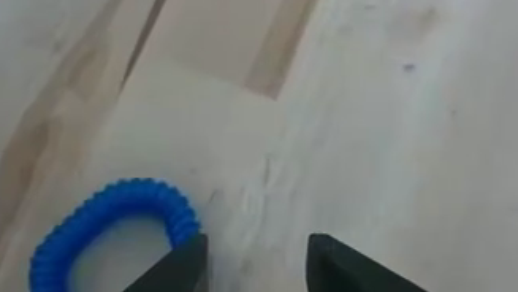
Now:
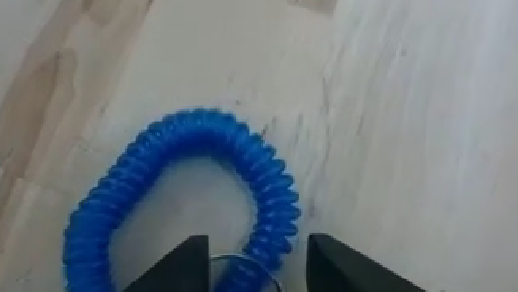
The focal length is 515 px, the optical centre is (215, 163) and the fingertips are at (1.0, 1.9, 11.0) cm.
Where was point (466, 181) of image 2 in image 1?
[377, 247]
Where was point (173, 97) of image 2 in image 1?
[139, 163]
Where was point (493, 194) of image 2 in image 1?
[399, 259]
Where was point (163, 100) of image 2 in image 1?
[130, 166]
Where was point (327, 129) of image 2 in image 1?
[265, 197]
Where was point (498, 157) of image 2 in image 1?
[404, 229]
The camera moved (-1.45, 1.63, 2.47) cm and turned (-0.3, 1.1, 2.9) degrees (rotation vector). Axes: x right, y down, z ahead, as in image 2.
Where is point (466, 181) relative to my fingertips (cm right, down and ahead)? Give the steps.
In image 1: (377, 247)
Lens distortion: small
With the camera's turn undone = (377, 247) rotated by (0.3, -1.1, -2.9) degrees = (370, 236)
Disparity in x = 370 − 466 = -96 px
Pixels from centre = 370 − 215 = 155 px
Depth = (focal length × move right − pixels from centre × move ahead) ÷ disparity = (515 × (-1.45) − 155 × 2.47) ÷ (-96) = (-746.75 − 382.85) ÷ (-96) = -1129.6 ÷ (-96) = 11.8 cm
Right of the camera = (x − centre x) × depth ÷ focal length = (466 − 215) × 11.8 ÷ 515 = 5.8 cm
Down from the camera = (y − centre y) × depth ÷ focal length = (181 − 163) × 11.8 ÷ 515 = 0.4 cm
Offset = (right, down, depth) − fingertips = (5.8, 0.4, 11.8) − (1.0, 1.9, 11.0) = (4.8, -1.5, 0.8) cm
Between the fingers? maybe
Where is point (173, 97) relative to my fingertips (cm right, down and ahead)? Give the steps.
In image 1: (139, 163)
Lens distortion: small
With the camera's turn undone = (139, 163) rotated by (0.3, -1.1, -2.9) degrees = (129, 164)
Disparity in y = 164 − 97 = 67 px
Pixels from centre = 164 − 163 = 1 px
Depth = (focal length × move down − pixels from centre × move ahead) ÷ disparity = (515 × 1.63 − 1 × 2.47) ÷ 67 = (839.45 − 2.47) ÷ 67 = 836.98 ÷ 67 = 12.5 cm
Right of the camera = (x − centre x) × depth ÷ focal length = (173 − 215) × 12.5 ÷ 515 = -1.0 cm
Down from the camera = (y − centre y) × depth ÷ focal length = (97 − 163) × 12.5 ÷ 515 = -1.6 cm
Offset = (right, down, depth) − fingertips = (-1.0, -1.6, 12.5) − (1.0, 1.9, 11.0) = (-2.0, -3.5, 1.5) cm
Between the fingers? no
